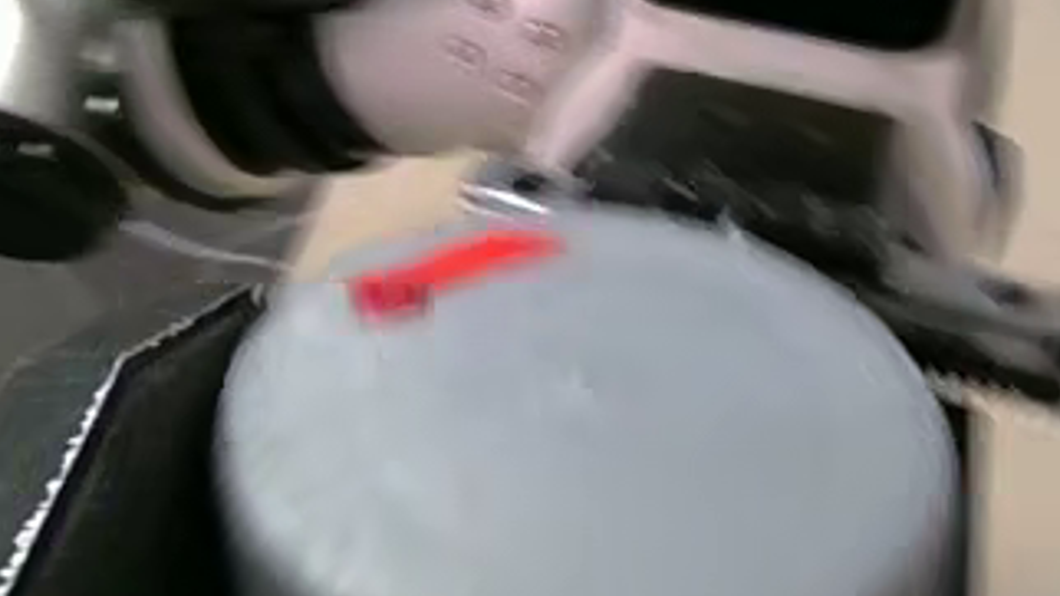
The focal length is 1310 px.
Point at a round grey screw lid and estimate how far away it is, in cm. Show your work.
Location: (587, 492)
Opposite edges: (218, 436), (941, 567)
Size in pixels = √((941 - 218)² + (567 - 436)²) = 735 px
Physical size ≈ 4.5 cm
Distance = focal length · physical size / size in pixels = 1310 · 4.5 / 735 = 8.0 cm
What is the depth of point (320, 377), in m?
0.09
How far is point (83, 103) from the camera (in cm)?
28.1
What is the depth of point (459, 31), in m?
0.26
